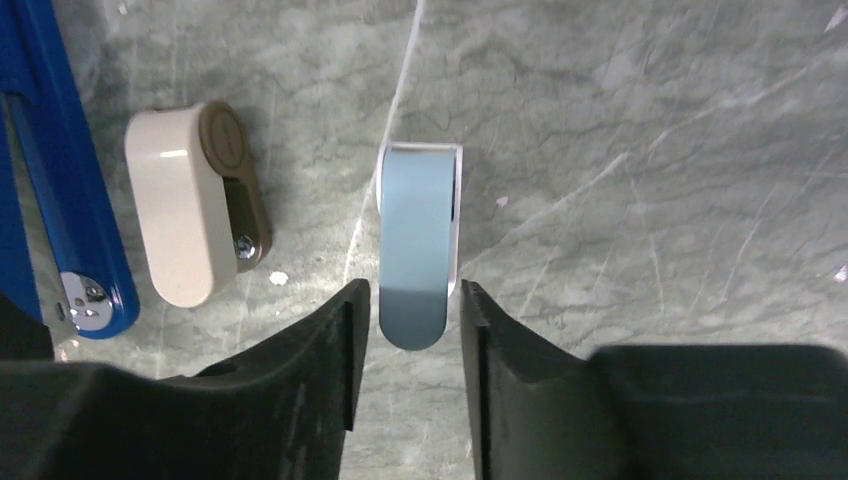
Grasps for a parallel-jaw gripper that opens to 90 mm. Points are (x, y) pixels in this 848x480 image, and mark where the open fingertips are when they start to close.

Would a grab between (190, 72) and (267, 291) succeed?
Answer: Yes

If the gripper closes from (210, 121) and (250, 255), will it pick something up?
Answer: No

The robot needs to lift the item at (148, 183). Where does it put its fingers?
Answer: [[122, 192], [307, 185]]

